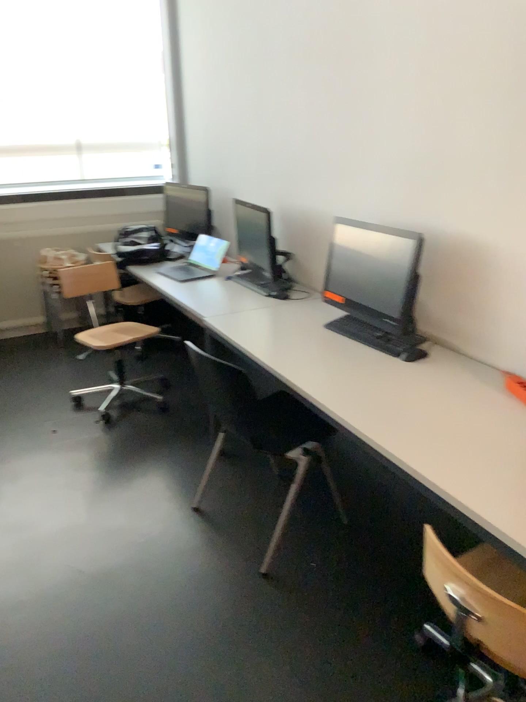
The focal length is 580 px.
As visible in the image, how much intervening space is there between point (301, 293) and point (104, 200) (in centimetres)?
237

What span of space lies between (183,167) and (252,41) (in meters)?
1.43

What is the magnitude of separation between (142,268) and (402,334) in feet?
6.25

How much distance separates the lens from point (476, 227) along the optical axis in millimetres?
2088

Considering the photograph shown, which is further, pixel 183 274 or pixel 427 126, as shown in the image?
pixel 183 274

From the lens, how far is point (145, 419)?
335 centimetres

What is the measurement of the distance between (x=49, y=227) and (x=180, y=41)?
1720 mm

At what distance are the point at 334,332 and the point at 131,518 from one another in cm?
118

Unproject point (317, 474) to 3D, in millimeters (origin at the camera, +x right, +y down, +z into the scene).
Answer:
(262, 614, 2736)

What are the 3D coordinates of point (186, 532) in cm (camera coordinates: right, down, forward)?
(-31, 78, 241)

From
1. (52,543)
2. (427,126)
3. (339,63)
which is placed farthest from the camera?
(339,63)

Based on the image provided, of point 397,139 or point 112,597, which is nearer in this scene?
point 112,597

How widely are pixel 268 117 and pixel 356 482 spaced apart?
2.02 m

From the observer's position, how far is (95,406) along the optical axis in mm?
3490

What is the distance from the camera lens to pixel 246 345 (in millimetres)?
2402

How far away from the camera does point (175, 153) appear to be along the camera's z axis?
15.2 ft

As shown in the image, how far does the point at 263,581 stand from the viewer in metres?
2.15

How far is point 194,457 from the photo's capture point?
9.73ft

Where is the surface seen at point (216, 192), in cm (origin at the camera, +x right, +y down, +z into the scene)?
(-32, -106, 408)

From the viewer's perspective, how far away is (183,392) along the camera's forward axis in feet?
12.0

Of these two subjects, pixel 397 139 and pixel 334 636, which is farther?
pixel 397 139

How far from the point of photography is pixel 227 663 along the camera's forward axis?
1.83 metres

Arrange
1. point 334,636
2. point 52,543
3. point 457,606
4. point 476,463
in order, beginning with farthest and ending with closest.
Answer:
point 52,543, point 334,636, point 476,463, point 457,606
